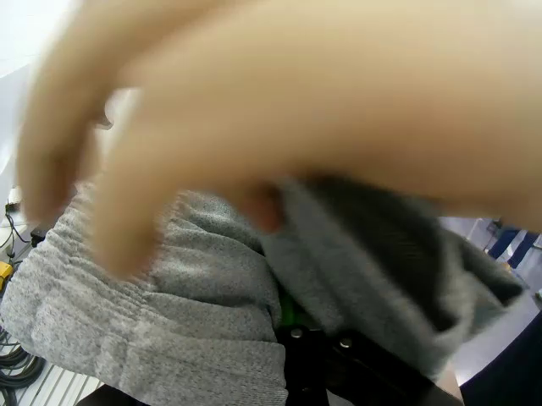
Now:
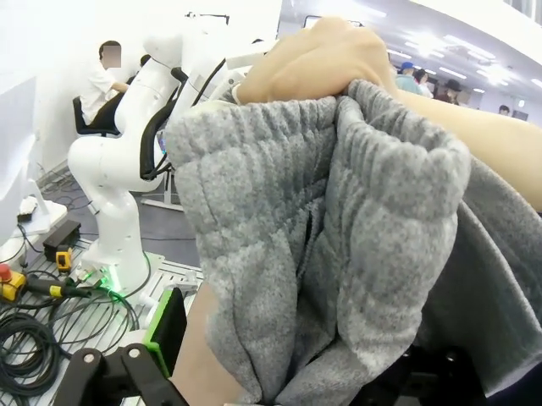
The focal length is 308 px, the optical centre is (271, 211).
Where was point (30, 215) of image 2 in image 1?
[18, 205]
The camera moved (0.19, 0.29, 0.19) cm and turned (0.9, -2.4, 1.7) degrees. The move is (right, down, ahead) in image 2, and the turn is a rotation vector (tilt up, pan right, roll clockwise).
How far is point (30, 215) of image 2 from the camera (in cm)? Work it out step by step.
In image 1: (18, 205)
Lens distortion: too large to triangulate
Depth ≈ 78.8 cm
